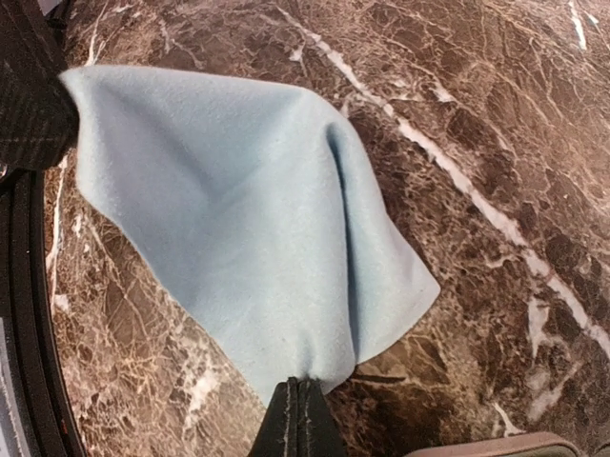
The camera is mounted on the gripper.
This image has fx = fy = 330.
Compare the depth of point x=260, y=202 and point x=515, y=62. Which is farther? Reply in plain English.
Point x=515, y=62 is more distant.
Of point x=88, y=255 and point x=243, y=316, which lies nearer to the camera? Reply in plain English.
Pretty sure it's point x=243, y=316.
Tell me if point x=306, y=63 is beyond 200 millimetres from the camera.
no
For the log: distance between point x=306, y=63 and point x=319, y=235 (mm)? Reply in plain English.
Estimated: 93 millimetres.
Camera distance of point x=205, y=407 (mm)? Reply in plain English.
The camera is 107 millimetres from point x=205, y=407.
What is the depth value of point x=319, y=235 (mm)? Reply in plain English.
Roughly 93 millimetres.
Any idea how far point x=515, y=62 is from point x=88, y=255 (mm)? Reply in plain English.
approx 227 millimetres
